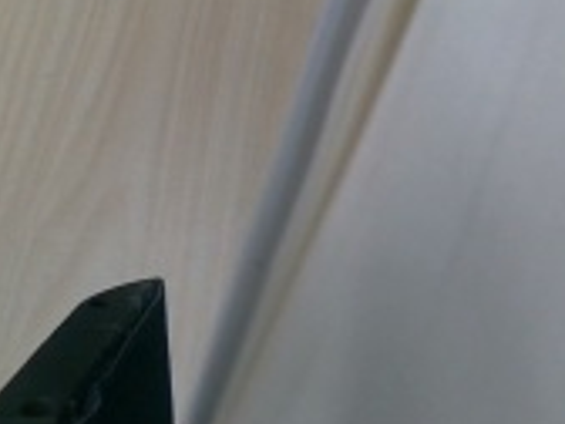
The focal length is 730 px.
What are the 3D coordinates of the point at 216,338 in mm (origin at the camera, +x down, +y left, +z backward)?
(50, 25, -285)

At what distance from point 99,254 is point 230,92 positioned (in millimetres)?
92

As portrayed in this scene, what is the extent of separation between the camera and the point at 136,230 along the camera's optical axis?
305 mm

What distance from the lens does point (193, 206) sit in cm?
30.8

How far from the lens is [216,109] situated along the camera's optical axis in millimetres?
327

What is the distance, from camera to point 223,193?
12.24 inches

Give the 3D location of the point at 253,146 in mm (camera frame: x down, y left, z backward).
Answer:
(-27, 12, -319)

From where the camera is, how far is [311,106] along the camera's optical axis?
1.074 ft

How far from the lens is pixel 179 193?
31.1 cm

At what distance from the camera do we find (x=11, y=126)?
32.6 centimetres

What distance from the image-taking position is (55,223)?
307 mm

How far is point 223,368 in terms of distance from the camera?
281 mm

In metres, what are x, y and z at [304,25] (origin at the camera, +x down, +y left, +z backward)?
(-0.085, -0.011, -0.344)
